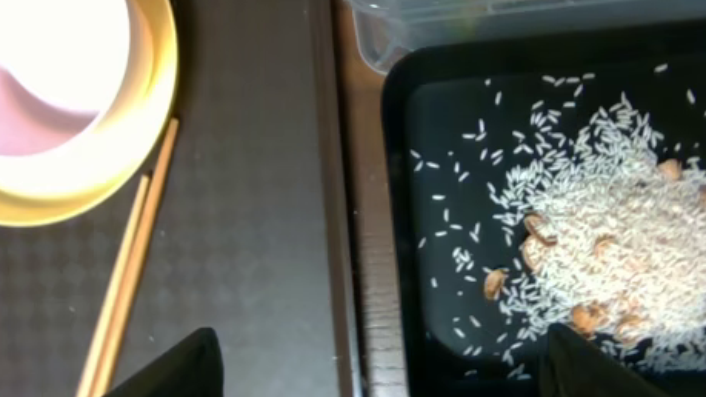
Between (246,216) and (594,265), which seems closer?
(594,265)

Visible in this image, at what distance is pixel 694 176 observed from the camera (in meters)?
0.25

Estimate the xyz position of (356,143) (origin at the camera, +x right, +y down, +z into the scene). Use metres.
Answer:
(0.002, -0.031, 0.279)

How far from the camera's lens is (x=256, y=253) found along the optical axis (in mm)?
288

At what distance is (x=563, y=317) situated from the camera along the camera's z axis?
0.27m

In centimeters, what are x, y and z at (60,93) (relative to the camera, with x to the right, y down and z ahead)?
(-16.9, -6.1, 29.2)

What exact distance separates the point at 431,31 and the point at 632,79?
0.364 ft

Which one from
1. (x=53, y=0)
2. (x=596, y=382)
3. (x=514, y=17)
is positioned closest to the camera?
(x=596, y=382)

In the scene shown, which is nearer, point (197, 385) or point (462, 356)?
point (197, 385)

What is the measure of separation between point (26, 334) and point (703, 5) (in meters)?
0.40

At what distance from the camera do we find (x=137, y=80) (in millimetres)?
263

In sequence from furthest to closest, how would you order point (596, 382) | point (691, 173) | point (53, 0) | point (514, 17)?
point (53, 0), point (691, 173), point (514, 17), point (596, 382)

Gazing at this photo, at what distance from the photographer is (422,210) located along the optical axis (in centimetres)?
27.5

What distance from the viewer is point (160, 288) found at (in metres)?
0.30

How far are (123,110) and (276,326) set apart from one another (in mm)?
145

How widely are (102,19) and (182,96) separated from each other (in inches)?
2.35

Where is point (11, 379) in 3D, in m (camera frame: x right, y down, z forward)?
(-0.208, 0.110, 0.313)

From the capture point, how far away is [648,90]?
10.04 inches

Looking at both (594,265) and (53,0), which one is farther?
(53,0)

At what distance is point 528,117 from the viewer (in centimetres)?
26.4

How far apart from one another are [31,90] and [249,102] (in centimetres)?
12.9

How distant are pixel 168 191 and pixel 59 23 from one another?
113 millimetres

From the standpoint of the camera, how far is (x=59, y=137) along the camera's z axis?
286 millimetres
